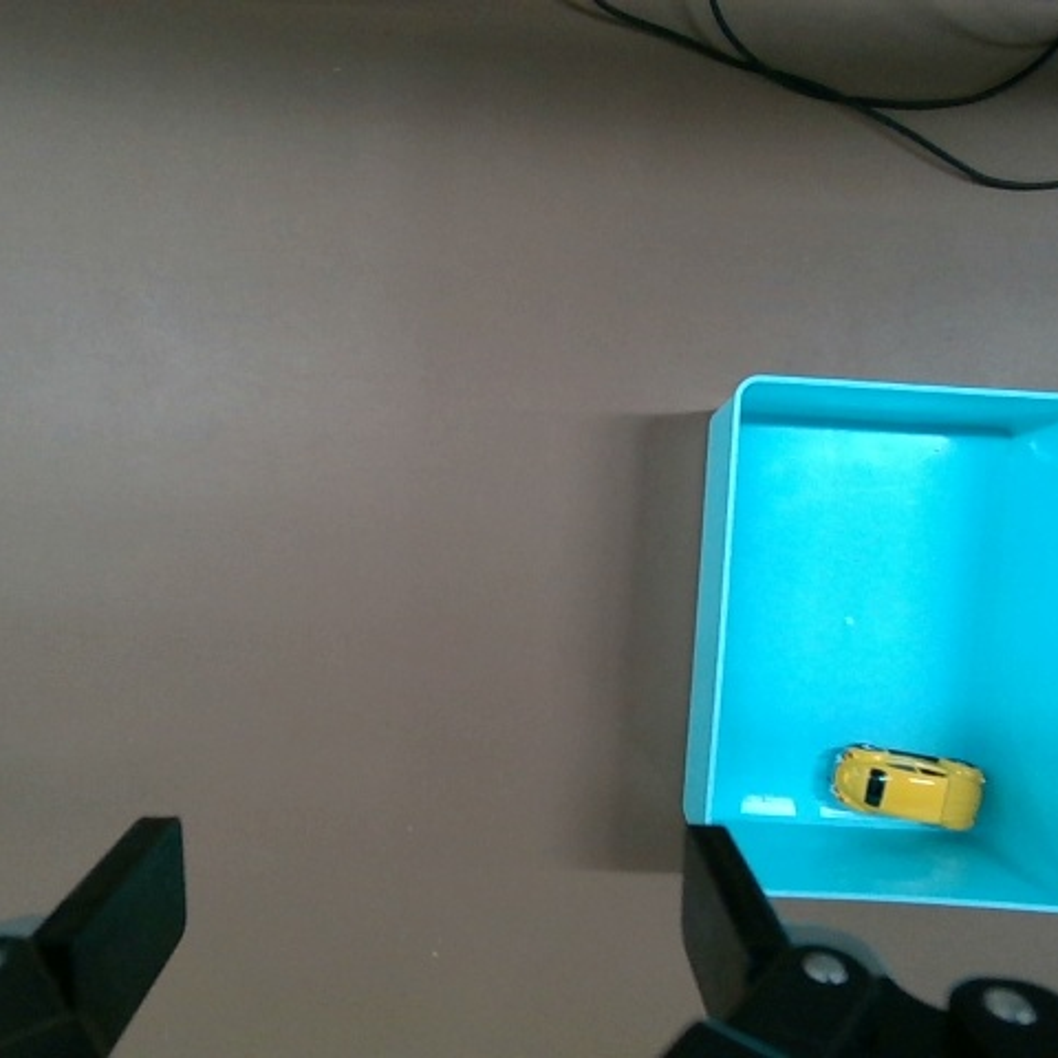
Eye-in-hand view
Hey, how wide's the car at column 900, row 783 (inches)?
1.8 in
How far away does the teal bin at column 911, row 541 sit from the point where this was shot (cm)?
62.0 cm
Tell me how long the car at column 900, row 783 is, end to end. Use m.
0.104 m
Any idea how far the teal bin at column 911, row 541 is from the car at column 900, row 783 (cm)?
17.3 cm
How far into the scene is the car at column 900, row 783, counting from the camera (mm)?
591 mm
